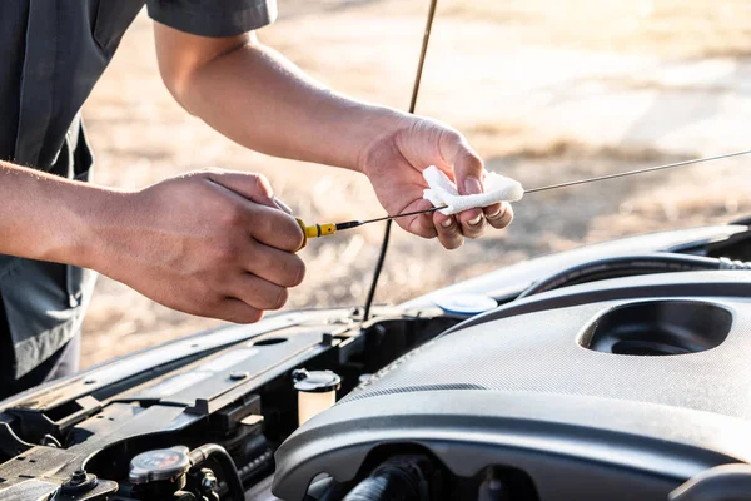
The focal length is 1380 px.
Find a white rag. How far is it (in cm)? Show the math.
Location: (468, 202)
Edge pixels: (423, 192), (523, 192)
Span in pixels = 523 - 423 = 100 px
Actual span: about 8.7 cm
Depth = focal length * actual span / span in pixels = 1380 * 8.7 / 100 = 120.1 cm
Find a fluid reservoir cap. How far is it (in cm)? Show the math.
Location: (464, 303)
Edge pixels: (433, 301), (497, 304)
Span in pixels = sqrt((497 - 433)^2 + (304 - 301)^2) = 64 px
Actual span: about 6.4 cm
Depth = focal length * actual span / span in pixels = 1380 * 6.4 / 64 = 138.0 cm
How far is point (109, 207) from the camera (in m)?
1.05
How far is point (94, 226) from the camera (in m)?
1.05
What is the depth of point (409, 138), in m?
1.28
